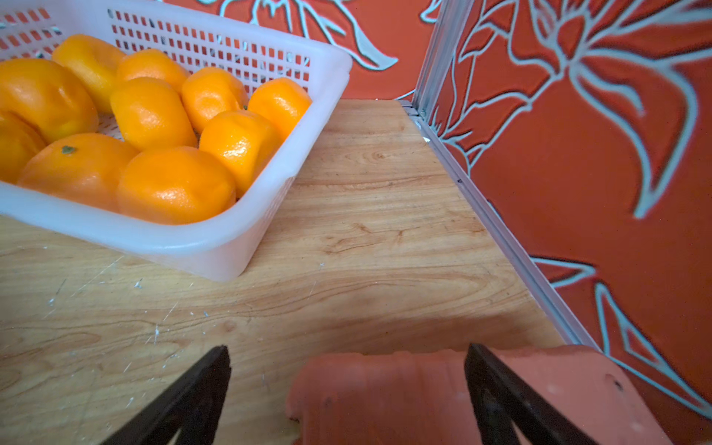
Question: How far is it, along the gripper's heading, from the fingertips to the orange at pixel (176, 187)? A rough figure will do.
Answer: 9cm

Question: The white basket at pixel (208, 247) sideways from the fingers: how far? A rough figure will do.
Answer: left: 6cm

Question: how far is the orange at pixel (176, 187) off the gripper centerline, left or right? A rough figure will do.
Answer: left: 11cm

Question: Looking at the wrist camera feed, what's the up/down separation between the white basket at pixel (208, 247) and the gripper's pointing line? A rough figure will do.
Answer: up: 3cm

